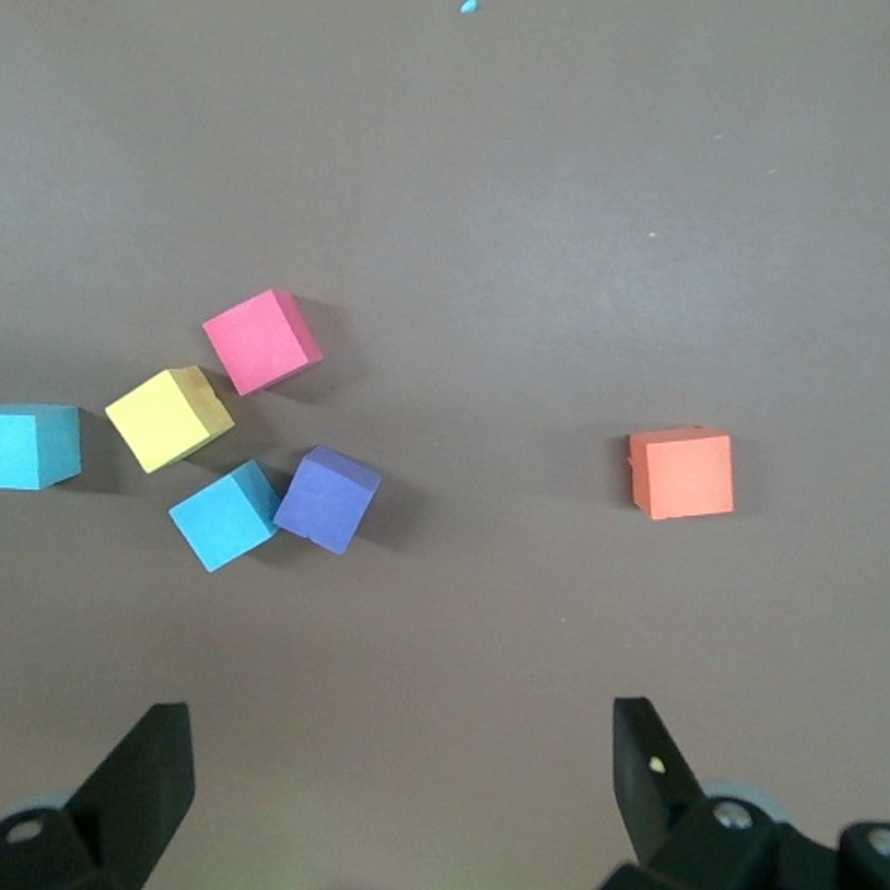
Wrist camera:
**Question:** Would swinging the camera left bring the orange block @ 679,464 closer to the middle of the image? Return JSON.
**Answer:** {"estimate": "no"}

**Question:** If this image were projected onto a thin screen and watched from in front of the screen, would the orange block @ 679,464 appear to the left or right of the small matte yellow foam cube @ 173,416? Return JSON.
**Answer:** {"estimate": "right"}

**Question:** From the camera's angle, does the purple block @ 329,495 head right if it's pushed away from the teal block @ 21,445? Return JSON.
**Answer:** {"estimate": "yes"}

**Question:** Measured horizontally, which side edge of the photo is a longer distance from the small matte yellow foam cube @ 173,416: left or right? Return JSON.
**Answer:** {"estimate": "right"}

